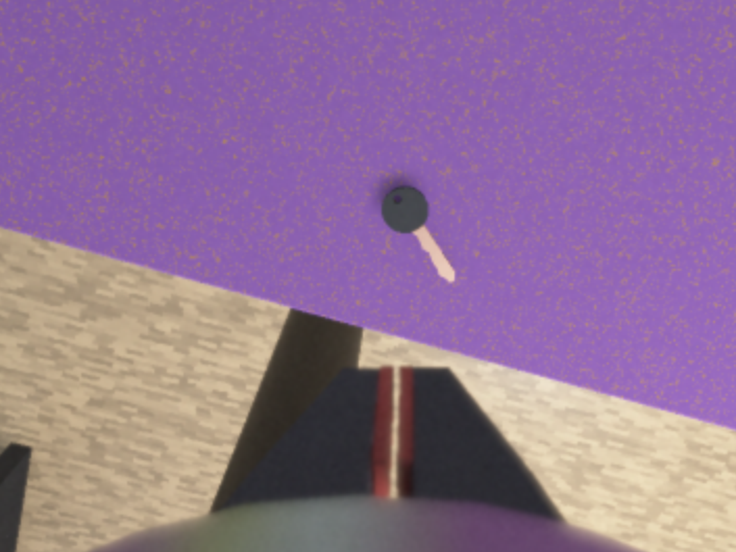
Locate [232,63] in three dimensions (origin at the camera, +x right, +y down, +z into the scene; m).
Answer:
(-0.057, -0.089, 0.291)

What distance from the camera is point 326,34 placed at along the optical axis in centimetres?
28.4

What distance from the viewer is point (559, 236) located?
0.31 meters

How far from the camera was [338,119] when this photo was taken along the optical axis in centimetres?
29.7

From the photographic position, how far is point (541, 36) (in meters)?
0.28

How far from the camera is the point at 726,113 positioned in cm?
28.6

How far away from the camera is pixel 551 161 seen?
29.8 cm

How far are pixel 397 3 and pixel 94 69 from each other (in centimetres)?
13.0

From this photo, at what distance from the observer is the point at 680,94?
0.28 m

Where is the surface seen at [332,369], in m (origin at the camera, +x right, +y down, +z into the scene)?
(-0.032, 0.086, 0.646)

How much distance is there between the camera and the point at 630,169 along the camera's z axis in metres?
0.30

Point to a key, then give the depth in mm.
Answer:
(413,221), 308 mm

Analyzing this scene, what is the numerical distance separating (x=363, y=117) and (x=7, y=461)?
1368 millimetres
